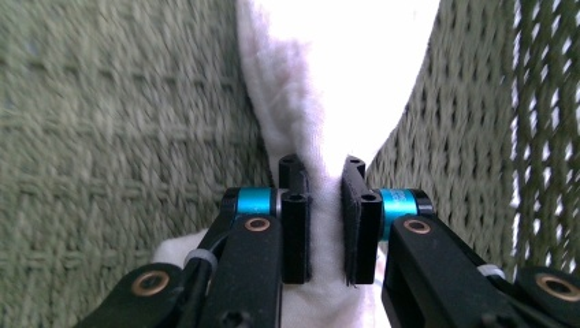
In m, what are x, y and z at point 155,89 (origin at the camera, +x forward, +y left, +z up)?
(0.109, 0.050, 0.028)

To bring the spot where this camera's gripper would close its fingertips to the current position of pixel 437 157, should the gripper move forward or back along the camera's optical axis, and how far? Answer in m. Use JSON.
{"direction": "forward", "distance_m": 0.031}

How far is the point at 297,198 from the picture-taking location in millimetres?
79

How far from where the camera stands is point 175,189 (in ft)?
0.360

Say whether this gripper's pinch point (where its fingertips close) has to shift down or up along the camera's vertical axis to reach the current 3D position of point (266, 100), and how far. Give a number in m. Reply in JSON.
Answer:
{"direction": "up", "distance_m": 0.029}

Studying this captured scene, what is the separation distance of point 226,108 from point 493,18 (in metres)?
0.153

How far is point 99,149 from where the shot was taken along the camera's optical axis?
0.104 m

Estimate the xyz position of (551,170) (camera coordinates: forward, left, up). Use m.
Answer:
(0.141, -0.126, -0.003)

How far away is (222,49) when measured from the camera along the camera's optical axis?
116 mm

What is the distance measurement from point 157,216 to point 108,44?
0.211ft

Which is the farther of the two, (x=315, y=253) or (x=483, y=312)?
(x=315, y=253)

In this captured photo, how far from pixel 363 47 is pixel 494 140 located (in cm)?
10.2

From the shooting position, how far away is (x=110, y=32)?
0.105 m

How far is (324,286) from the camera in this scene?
86 mm

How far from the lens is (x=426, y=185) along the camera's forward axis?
0.469 ft

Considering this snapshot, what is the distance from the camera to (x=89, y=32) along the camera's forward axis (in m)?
0.103

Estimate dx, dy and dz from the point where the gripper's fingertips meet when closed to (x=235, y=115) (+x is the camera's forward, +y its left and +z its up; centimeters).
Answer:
(0.4, 3.1, 2.7)

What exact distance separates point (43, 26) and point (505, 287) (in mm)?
149

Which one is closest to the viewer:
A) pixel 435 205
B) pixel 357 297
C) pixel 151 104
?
pixel 357 297

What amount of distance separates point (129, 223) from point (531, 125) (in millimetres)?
190

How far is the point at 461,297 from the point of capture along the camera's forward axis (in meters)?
0.050

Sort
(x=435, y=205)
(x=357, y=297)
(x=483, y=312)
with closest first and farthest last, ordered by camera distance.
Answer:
(x=483, y=312)
(x=357, y=297)
(x=435, y=205)

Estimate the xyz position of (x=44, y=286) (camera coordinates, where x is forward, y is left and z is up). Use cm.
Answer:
(9.7, 8.1, -4.0)

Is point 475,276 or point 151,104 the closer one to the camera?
point 475,276

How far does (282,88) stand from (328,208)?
0.137 feet

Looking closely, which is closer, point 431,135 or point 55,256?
point 55,256

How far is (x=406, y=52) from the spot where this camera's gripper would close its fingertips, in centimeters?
6.2
